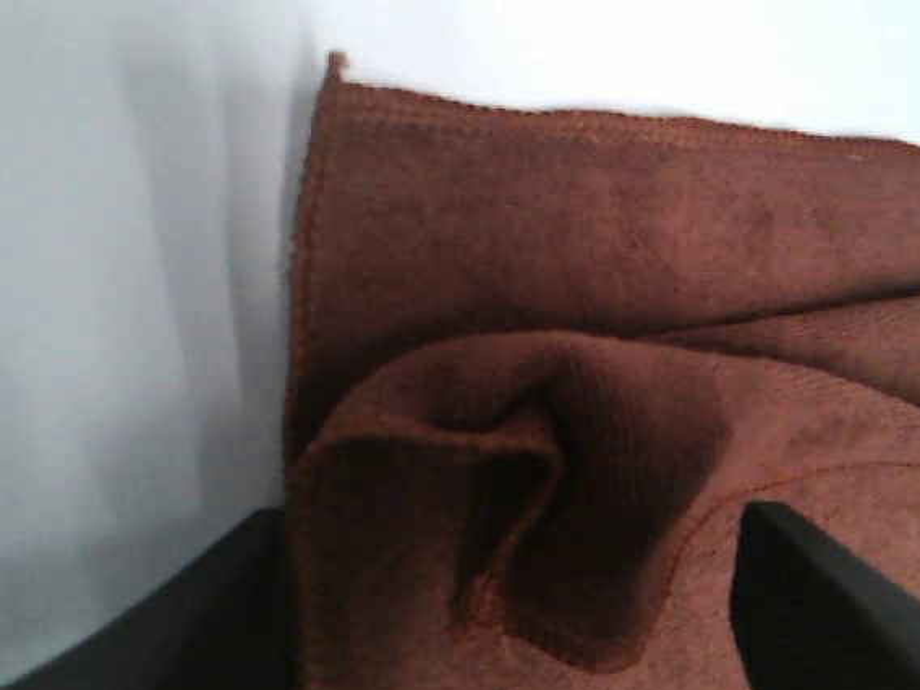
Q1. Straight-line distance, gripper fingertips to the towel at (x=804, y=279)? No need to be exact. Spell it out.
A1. four inches

